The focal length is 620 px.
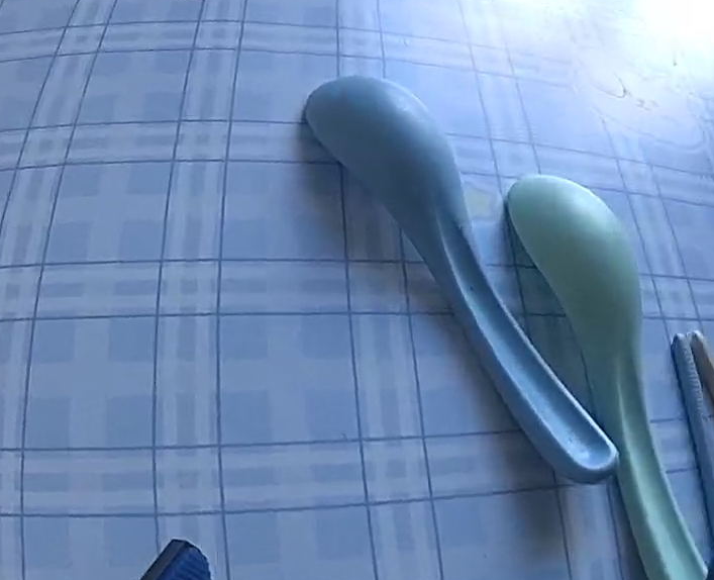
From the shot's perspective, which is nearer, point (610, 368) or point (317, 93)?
point (610, 368)

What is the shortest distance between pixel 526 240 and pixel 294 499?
0.319ft

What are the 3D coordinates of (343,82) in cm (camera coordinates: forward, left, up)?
(18.7, 0.6, 6.4)

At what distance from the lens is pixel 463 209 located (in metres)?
0.174

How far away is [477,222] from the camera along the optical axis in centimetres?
18.8

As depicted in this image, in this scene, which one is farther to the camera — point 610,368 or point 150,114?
point 150,114

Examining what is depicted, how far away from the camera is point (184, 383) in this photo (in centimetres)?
15.0

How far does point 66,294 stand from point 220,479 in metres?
0.065

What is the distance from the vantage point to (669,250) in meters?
0.200

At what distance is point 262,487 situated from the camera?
0.463 feet

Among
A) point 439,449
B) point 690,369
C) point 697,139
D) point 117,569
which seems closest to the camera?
point 117,569

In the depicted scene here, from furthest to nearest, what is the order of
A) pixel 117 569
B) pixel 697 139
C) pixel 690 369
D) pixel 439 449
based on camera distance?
1. pixel 697 139
2. pixel 690 369
3. pixel 439 449
4. pixel 117 569

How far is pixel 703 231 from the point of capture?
0.208 meters

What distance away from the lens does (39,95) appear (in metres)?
0.183

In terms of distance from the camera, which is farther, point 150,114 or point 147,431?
point 150,114

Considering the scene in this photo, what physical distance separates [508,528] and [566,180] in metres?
0.109

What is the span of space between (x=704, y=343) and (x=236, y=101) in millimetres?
171

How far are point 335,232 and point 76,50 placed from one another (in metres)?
0.120

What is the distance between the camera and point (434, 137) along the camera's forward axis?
176 millimetres

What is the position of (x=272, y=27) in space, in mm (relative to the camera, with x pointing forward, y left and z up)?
(213, 33, 96)

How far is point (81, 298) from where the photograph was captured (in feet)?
0.509

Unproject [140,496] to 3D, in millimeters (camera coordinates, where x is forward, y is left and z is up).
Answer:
(135, 52, -46)

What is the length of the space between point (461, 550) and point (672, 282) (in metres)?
0.118
